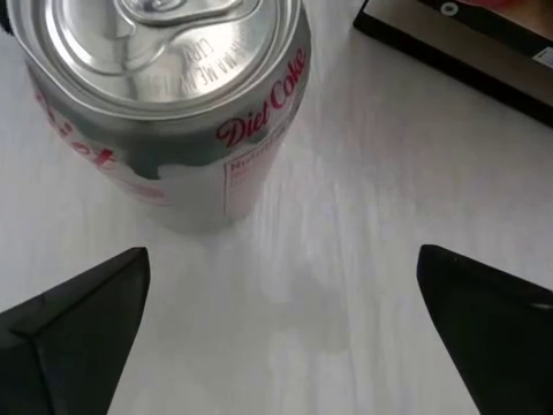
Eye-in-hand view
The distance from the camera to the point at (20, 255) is 6.4 inches.
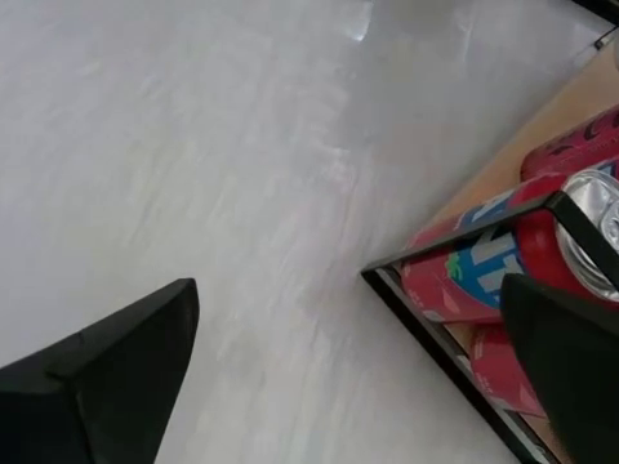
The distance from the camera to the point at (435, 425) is 11.7 inches.
